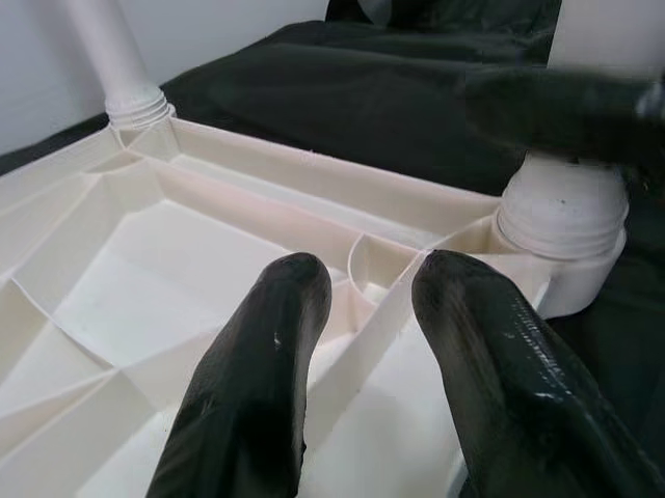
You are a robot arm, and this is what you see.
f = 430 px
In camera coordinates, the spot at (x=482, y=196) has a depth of 20.7 cm.
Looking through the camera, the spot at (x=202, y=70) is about 47.5 cm away.
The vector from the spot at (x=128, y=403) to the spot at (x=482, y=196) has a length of 18.3 cm.
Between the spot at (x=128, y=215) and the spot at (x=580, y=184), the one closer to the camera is the spot at (x=580, y=184).
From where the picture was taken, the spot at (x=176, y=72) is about 47.9 cm away.
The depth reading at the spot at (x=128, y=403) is 17.0 cm.
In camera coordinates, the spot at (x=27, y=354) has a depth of 20.2 cm.
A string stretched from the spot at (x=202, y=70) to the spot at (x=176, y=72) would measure 3.1 cm.
